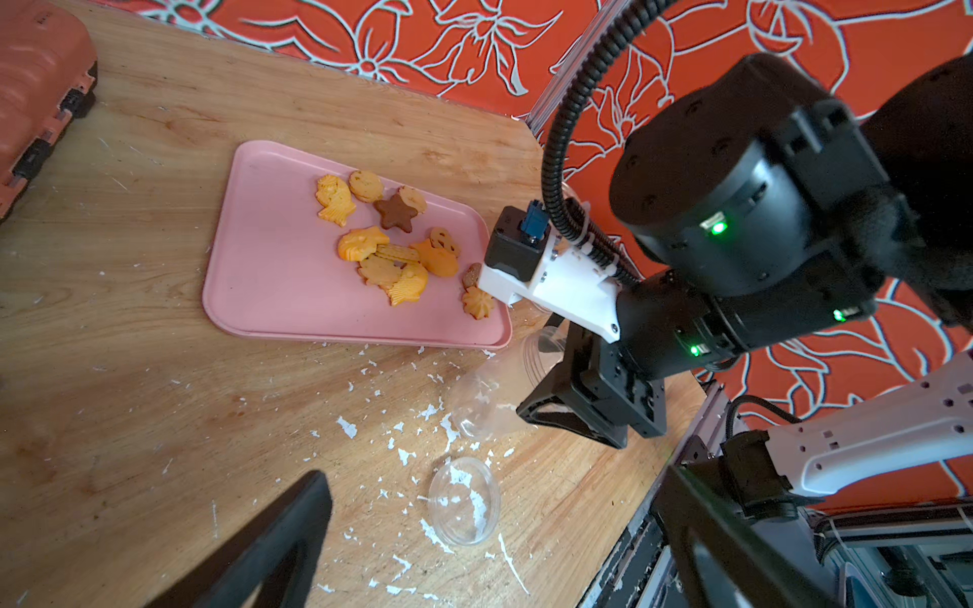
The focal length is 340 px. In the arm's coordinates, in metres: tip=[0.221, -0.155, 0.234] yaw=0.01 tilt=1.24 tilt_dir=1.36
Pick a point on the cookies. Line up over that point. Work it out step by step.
Cookies: pixel (389, 263)
Where the gripper would land: (324, 557)
Gap right in the image ≈ -0.010 m, ignoring height (the point only appears right of the landing spot because of the viewpoint)
Gap up in the image ≈ 0.246 m
Image right, in the arm's axes = (cos(yaw), sin(yaw)) = (cos(0.01), sin(0.01)) = (1.000, 0.010)
Image up, in the arm's axes = (-sin(yaw), cos(yaw)) = (-0.010, 1.000)
Move = gap right × image right + gap up × image up = -0.010 × (1.000, 0.010) + 0.246 × (-0.010, 1.000) = (-0.012, 0.246) m
Target = tip + move = (0.221, -0.155) + (-0.012, 0.246) = (0.209, 0.091) m
Distance to move = √((-0.012)² + 0.246²) = 0.246 m
Lined up already (within 0.02 m)? 0.246 ≥ 0.02, so no
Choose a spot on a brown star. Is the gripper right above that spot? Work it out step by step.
Brown star: pixel (396, 211)
Where the gripper would land: (324, 557)
Gap right in the image ≈ -0.019 m, ignoring height (the point only appears right of the landing spot because of the viewpoint)
Gap up in the image ≈ 0.322 m
Image right, in the arm's axes = (cos(yaw), sin(yaw)) = (cos(0.01), sin(0.01)) = (1.000, 0.010)
Image up, in the arm's axes = (-sin(yaw), cos(yaw)) = (-0.010, 1.000)
Move = gap right × image right + gap up × image up = -0.019 × (1.000, 0.010) + 0.322 × (-0.010, 1.000) = (-0.022, 0.322) m
Target = tip + move = (0.221, -0.155) + (-0.022, 0.322) = (0.199, 0.167) m
Distance to move = √((-0.022)² + 0.322²) = 0.323 m
Lined up (within 0.02 m)? 0.323 ≥ 0.02, so no
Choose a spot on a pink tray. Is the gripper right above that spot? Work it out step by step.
Pink tray: pixel (263, 283)
Where the gripper would land: (324, 557)
Gap right in the image ≈ -0.108 m
Gap up in the image ≈ 0.181 m
Image right, in the arm's axes = (cos(yaw), sin(yaw)) = (cos(0.01), sin(0.01)) = (1.000, 0.010)
Image up, in the arm's axes = (-sin(yaw), cos(yaw)) = (-0.010, 1.000)
Move = gap right × image right + gap up × image up = -0.108 × (1.000, 0.010) + 0.181 × (-0.010, 1.000) = (-0.110, 0.180) m
Target = tip + move = (0.221, -0.155) + (-0.110, 0.180) = (0.111, 0.025) m
Distance to move = √((-0.110)² + 0.180²) = 0.211 m
Lined up (within 0.02 m)? 0.211 ≥ 0.02, so no
